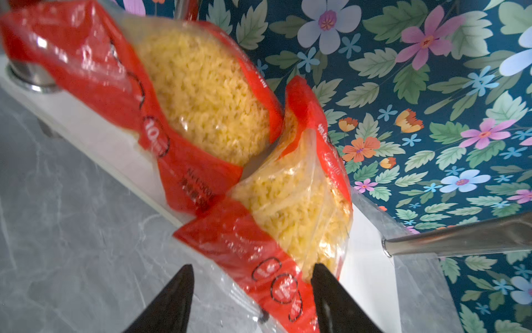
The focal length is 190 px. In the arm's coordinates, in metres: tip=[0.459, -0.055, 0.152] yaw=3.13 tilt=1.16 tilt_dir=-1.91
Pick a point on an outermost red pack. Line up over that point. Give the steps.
Outermost red pack: at (226, 235)
Where the gripper would land: (171, 288)
Offset right in the image ~ -0.005 m (as if seen from straight overhead; perspective puts the point's pixel right of the landing spot)
Offset up in the image ~ 0.023 m
Image right, in the arm's axes = (cos(yaw), sin(yaw)) = (cos(3.13), sin(3.13)) = (-1.000, 0.012)
Image up, in the arm's axes = (-sin(yaw), cos(yaw)) = (-0.012, -1.000)
Move = offset right * image right + offset up * image up = -0.005 * (-1.000, 0.012) + 0.023 * (-0.012, -1.000) = (0.005, -0.023) m
New position = tip + move = (0.459, -0.055) + (0.005, -0.023) = (0.464, -0.078) m
Length of the move = sqrt(0.005**2 + (-0.023)**2) = 0.024 m
Lined up already (within 0.02 m)? 0.024 >= 0.02, so no
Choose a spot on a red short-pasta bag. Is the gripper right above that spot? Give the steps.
Red short-pasta bag: at (274, 228)
Where the gripper would land: (171, 288)
Offset right in the image ~ 0.033 m
Offset up in the image ~ 0.032 m
Image right, in the arm's axes = (cos(yaw), sin(yaw)) = (cos(3.13), sin(3.13)) = (-1.000, 0.012)
Image up, in the arm's axes = (-sin(yaw), cos(yaw)) = (-0.012, -1.000)
Move = offset right * image right + offset up * image up = 0.033 * (-1.000, 0.012) + 0.032 * (-0.012, -1.000) = (-0.033, -0.032) m
New position = tip + move = (0.459, -0.055) + (-0.033, -0.032) = (0.426, -0.087) m
Length of the move = sqrt((-0.033)**2 + (-0.032)**2) = 0.046 m
Lined up (within 0.02 m)? 0.046 >= 0.02, so no
